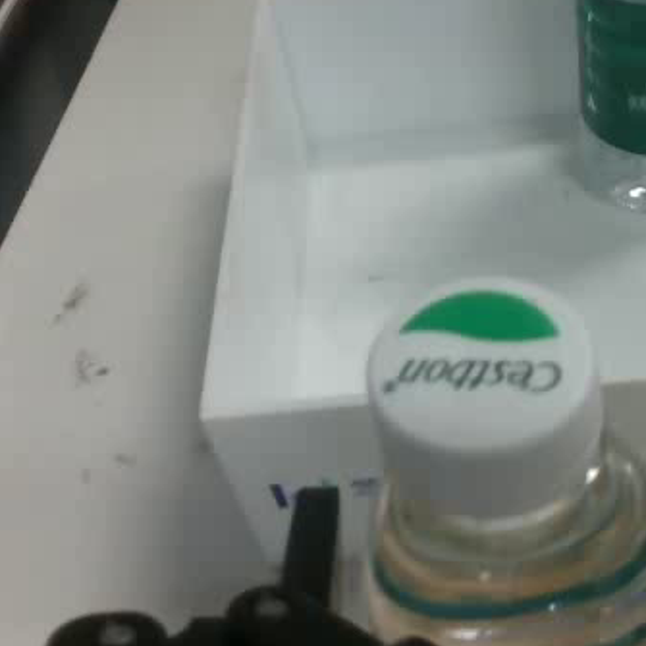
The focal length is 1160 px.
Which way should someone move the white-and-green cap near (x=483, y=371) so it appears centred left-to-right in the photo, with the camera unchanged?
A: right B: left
B
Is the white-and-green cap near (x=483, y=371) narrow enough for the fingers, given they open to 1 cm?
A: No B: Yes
A
